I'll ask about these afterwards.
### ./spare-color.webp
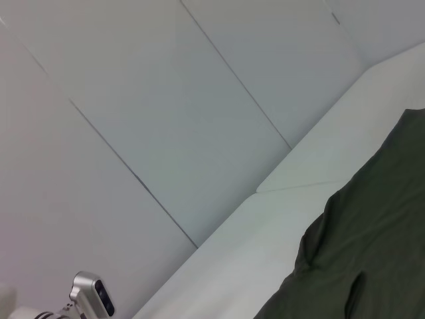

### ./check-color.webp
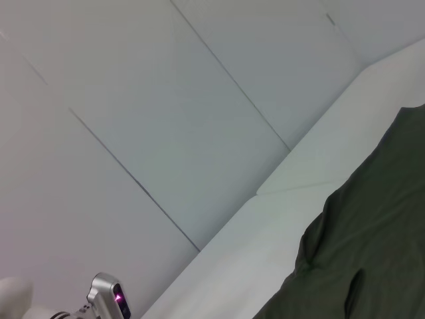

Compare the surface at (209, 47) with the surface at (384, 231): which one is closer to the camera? the surface at (384, 231)
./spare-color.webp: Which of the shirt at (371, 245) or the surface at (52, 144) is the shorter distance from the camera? the shirt at (371, 245)
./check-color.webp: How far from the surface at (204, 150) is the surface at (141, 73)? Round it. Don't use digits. twenty-six centimetres
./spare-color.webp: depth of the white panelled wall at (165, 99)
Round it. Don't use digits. one hundred five centimetres
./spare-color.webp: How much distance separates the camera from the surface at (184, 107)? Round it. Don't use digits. one hundred seven centimetres
